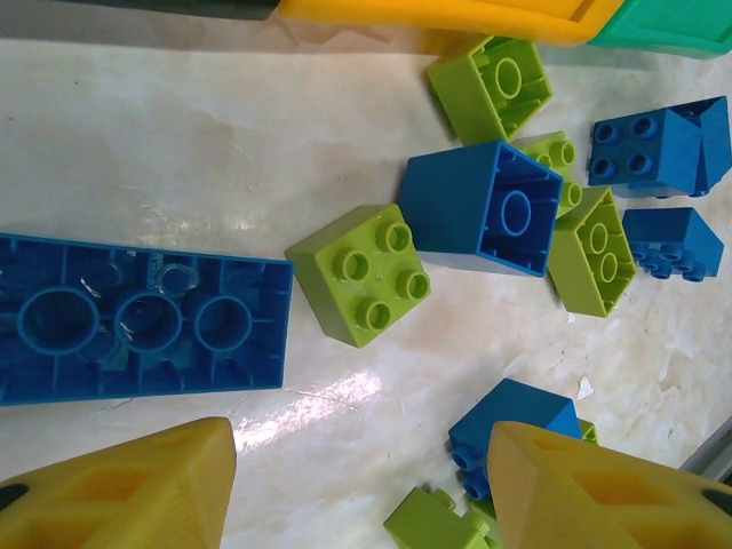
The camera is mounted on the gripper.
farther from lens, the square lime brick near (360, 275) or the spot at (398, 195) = the spot at (398, 195)
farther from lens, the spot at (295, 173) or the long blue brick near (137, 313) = the spot at (295, 173)
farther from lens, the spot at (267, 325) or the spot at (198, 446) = the spot at (267, 325)
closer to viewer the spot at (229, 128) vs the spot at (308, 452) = the spot at (229, 128)
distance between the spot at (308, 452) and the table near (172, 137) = 10.2 centimetres
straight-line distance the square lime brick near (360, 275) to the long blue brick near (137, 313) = 5.7 centimetres
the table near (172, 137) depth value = 11.4 centimetres
